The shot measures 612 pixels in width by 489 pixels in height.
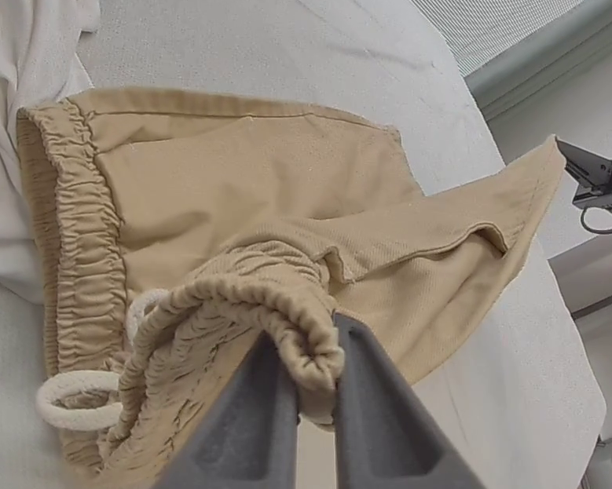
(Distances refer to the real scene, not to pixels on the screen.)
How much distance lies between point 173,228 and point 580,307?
261.8cm

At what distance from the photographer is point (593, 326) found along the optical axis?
217.8cm

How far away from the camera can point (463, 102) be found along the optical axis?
1.093 metres

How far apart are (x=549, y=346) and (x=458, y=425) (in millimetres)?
481

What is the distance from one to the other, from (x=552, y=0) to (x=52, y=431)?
199.2 cm

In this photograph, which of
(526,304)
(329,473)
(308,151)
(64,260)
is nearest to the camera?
(64,260)

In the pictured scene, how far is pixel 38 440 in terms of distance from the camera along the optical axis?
15.4 cm

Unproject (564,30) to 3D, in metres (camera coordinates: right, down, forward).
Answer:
(1.154, -0.857, 1.411)

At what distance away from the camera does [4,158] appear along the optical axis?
153 mm

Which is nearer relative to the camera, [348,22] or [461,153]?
[348,22]

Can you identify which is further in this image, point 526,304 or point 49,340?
point 526,304

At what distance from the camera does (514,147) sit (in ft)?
6.239

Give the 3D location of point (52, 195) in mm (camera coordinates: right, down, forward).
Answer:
(-112, -16, 163)

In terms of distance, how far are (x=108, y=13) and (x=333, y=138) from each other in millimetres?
236

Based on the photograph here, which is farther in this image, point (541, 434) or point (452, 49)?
point (452, 49)

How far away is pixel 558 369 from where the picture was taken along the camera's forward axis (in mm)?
747

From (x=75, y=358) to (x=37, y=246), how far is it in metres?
0.052

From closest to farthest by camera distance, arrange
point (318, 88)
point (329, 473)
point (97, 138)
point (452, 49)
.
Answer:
point (97, 138), point (329, 473), point (318, 88), point (452, 49)

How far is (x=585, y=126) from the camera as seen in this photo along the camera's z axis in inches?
65.80

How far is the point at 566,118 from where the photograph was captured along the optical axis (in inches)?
68.08

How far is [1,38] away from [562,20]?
6.516 ft

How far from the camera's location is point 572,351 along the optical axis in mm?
892

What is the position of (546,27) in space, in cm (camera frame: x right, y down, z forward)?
(109.1, -88.8, 145.4)
